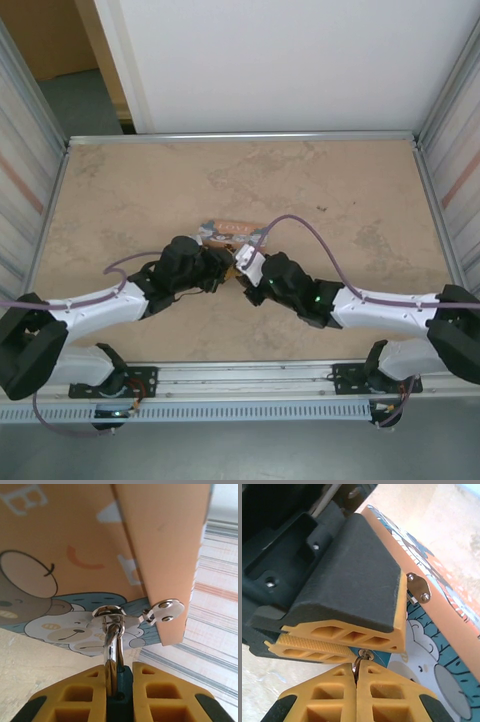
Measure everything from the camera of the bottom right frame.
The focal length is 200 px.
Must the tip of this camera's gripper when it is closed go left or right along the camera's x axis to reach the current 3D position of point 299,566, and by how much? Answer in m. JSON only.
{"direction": "left", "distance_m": 0.020}

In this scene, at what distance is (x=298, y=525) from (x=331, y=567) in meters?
0.02

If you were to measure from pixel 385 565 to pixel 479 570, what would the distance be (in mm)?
315

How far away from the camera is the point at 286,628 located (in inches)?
2.50

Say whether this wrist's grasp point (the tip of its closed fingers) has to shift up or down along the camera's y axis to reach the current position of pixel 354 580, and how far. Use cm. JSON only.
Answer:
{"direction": "up", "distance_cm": 4.1}

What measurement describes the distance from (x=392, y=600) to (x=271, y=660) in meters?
0.18

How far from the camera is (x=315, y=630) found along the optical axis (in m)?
0.07

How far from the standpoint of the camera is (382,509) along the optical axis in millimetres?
393

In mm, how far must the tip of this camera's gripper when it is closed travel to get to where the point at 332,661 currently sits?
17

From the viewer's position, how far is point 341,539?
77 millimetres

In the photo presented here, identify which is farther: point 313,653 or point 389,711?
point 313,653

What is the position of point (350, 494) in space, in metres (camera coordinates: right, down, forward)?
(-0.007, -0.072, 0.129)

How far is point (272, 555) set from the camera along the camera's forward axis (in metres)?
0.06

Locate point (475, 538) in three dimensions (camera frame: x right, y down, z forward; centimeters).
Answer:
(22.4, -12.7, 38.4)

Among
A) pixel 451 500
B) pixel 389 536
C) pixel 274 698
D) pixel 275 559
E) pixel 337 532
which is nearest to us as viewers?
pixel 275 559

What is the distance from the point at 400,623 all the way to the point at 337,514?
5.6 centimetres

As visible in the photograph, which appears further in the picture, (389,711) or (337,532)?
(337,532)

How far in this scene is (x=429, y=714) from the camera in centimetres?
5.5

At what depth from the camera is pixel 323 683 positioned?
2.84 inches

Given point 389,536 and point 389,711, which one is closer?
point 389,711

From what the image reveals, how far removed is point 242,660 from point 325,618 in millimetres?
189

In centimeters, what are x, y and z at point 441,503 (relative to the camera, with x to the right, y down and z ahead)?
(18.2, -22.4, 44.0)

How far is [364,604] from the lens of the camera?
6.7cm

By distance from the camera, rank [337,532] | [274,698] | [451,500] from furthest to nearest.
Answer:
1. [451,500]
2. [274,698]
3. [337,532]

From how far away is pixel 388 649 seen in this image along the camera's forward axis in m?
0.09

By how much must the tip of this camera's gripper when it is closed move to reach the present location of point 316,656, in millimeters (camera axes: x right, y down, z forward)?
(-21, -7, 3)

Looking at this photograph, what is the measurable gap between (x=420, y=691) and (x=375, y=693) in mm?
17
